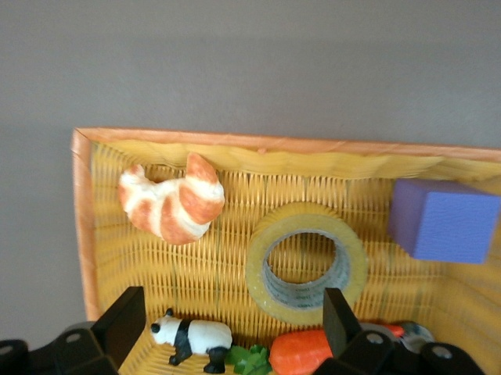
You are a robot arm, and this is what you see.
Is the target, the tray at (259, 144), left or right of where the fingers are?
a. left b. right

b

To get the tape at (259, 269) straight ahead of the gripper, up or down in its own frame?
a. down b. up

a

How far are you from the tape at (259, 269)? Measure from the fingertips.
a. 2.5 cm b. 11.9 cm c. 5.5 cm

b

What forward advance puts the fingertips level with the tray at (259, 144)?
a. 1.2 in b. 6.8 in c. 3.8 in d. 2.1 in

c

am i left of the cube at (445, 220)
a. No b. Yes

b

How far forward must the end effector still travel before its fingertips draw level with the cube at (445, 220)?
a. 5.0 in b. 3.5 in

b

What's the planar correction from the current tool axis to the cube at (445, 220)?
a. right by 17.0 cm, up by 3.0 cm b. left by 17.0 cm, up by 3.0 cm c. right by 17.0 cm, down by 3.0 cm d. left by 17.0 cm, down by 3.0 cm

a

